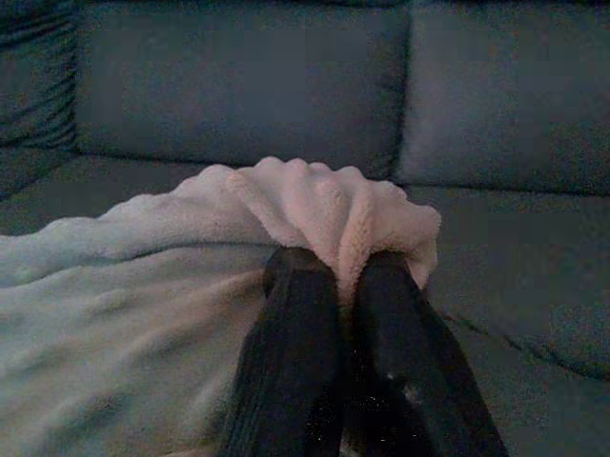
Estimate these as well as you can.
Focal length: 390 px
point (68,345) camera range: 8.6 cm.
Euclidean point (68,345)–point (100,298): 1.3 cm.
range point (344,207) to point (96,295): 6.4 cm.
